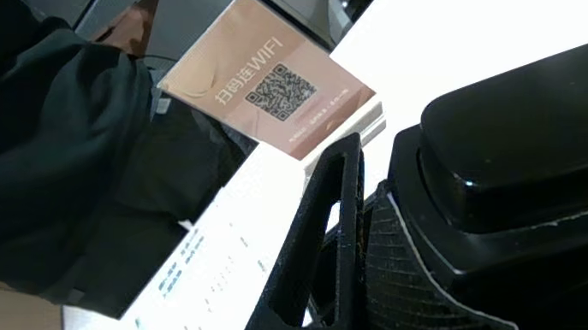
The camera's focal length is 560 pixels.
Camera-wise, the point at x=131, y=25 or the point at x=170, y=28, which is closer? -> the point at x=131, y=25
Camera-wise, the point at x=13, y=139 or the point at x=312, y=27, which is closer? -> the point at x=13, y=139
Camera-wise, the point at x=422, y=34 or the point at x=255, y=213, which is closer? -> the point at x=422, y=34
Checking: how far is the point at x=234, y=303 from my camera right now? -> 53.3 cm
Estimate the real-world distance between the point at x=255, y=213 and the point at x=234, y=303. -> 9.0 cm
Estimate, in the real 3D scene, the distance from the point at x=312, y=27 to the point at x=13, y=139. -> 132.9 cm
